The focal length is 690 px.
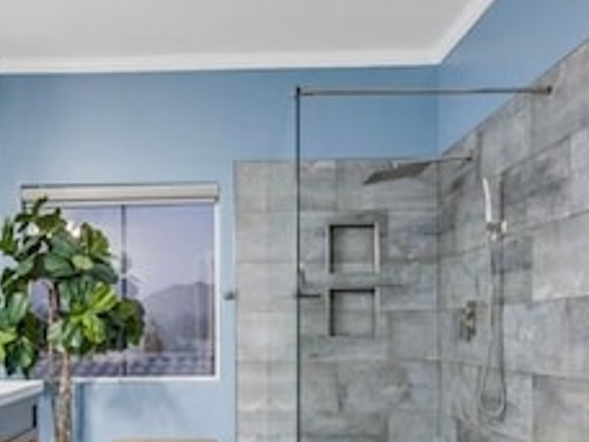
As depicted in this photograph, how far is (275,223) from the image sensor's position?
4.26 metres

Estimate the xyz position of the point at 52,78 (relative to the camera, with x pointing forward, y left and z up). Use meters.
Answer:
(4.22, 1.50, 0.85)

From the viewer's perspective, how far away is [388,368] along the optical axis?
163 inches

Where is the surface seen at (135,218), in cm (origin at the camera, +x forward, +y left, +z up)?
(427, 101, 0)

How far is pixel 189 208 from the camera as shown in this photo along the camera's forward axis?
14.2 feet

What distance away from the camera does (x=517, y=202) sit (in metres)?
3.25

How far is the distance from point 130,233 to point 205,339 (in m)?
0.81

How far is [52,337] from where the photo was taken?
3.52m

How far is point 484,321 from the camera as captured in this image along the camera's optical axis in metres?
3.51

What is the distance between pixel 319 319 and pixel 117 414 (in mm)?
1360

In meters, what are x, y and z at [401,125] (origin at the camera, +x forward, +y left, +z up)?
(4.45, -0.61, 0.54)

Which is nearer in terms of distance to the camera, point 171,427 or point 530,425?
point 530,425

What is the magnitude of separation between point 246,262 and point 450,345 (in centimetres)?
127

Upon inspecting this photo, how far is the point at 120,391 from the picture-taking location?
4.03 meters

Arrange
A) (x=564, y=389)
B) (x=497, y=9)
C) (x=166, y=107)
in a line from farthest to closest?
(x=166, y=107) → (x=497, y=9) → (x=564, y=389)

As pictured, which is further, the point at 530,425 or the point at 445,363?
the point at 445,363

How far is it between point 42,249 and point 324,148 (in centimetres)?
181

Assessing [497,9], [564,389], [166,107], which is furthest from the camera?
[166,107]

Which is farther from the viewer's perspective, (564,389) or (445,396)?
(445,396)

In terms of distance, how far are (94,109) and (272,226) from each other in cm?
130

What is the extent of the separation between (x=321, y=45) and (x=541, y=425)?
2466mm

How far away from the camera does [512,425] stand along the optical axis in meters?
3.12

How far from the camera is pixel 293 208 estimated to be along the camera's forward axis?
4.26 m
